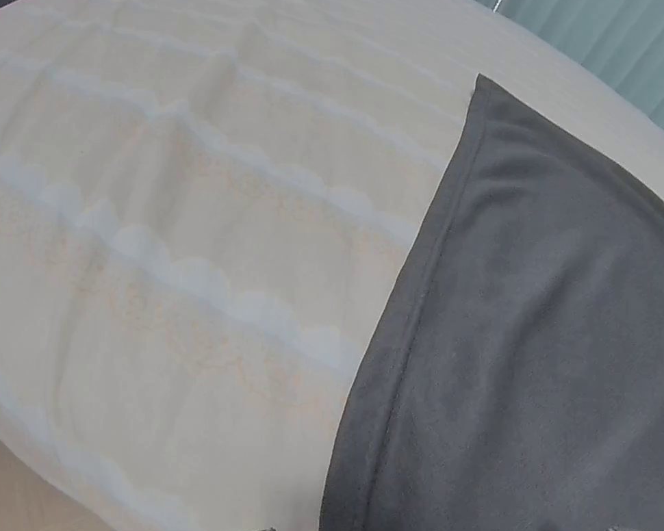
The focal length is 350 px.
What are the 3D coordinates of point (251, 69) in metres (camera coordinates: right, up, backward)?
(-0.061, 0.138, -0.253)

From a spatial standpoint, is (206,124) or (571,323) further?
(206,124)

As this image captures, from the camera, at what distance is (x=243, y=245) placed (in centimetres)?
15.0

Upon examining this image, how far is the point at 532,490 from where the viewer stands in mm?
95

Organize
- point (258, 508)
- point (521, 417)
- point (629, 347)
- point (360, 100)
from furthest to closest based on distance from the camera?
1. point (360, 100)
2. point (629, 347)
3. point (521, 417)
4. point (258, 508)

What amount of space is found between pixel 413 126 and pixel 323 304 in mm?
168

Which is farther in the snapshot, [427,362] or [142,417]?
[427,362]

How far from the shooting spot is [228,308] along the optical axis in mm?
130

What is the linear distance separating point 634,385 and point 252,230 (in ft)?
0.656

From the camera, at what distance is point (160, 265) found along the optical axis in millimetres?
137

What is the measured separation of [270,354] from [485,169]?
0.184 meters

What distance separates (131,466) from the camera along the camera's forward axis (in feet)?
0.327

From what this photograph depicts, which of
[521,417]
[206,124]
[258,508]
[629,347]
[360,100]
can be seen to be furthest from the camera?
[360,100]

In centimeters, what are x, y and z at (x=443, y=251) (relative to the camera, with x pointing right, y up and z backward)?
(5.2, 0.8, -16.5)

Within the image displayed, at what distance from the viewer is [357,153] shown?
20.9cm

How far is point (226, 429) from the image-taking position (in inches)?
4.12

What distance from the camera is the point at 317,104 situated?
0.237 m

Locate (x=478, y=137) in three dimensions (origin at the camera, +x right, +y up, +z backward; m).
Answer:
(0.103, 0.101, -0.255)

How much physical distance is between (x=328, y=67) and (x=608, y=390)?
0.973ft

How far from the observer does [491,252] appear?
0.561 feet

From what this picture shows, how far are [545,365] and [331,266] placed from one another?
4.01 inches

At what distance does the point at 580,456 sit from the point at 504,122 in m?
0.281

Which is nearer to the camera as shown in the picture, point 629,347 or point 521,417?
point 521,417
